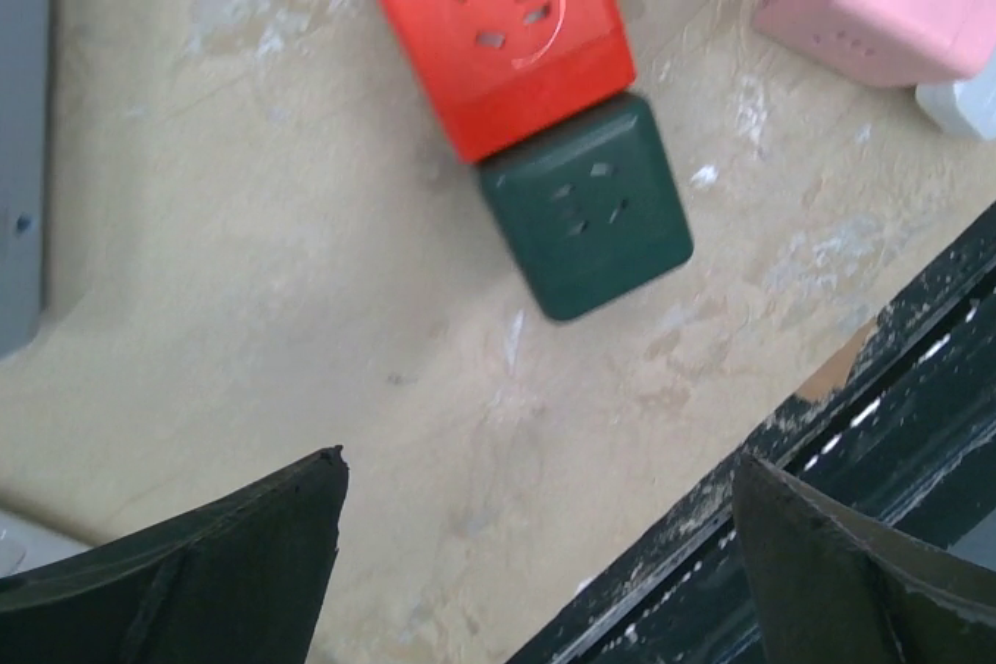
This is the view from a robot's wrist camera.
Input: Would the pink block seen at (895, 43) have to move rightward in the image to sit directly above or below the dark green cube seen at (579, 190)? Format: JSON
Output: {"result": "no"}
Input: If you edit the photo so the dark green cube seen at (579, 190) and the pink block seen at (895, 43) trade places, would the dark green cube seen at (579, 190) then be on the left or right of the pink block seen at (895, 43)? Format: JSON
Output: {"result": "right"}
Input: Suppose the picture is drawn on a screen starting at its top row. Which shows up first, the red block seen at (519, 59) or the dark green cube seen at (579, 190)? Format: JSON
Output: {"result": "the red block"}
